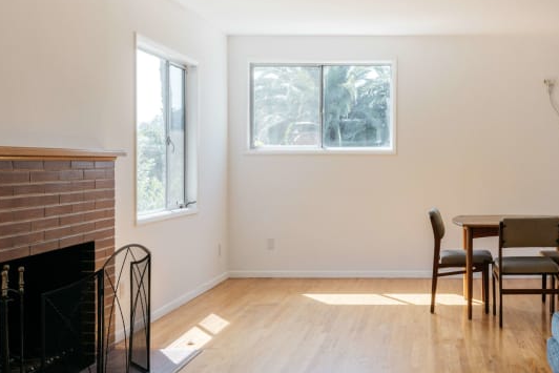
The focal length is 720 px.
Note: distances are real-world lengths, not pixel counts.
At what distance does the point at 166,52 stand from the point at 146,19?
406 millimetres

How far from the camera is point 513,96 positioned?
22.8 ft

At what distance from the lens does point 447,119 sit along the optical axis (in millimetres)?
7103

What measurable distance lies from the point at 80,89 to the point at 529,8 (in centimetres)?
356

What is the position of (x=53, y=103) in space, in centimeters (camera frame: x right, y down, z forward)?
(-120, -46, 418)

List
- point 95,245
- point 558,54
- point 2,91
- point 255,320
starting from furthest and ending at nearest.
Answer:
point 558,54
point 255,320
point 95,245
point 2,91

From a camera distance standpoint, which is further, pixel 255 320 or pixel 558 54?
pixel 558 54

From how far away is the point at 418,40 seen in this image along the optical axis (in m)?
7.14

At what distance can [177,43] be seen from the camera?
6059 millimetres

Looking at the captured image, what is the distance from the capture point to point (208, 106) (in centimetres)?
683

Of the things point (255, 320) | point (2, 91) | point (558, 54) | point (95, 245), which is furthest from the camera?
point (558, 54)

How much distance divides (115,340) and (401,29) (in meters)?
3.87

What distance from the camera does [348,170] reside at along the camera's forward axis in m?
7.29

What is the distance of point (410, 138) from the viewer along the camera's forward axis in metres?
7.18

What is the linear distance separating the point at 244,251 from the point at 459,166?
2.35 m

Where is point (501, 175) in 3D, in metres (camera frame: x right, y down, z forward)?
(2.23, -0.11, 7.02)

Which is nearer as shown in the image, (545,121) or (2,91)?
(2,91)

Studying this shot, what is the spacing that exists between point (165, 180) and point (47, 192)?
7.26 feet

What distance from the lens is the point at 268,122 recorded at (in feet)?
24.8

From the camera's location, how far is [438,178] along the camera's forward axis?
23.4ft

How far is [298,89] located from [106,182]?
329 cm

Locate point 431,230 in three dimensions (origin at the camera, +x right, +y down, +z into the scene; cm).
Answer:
(152, 44, 710)
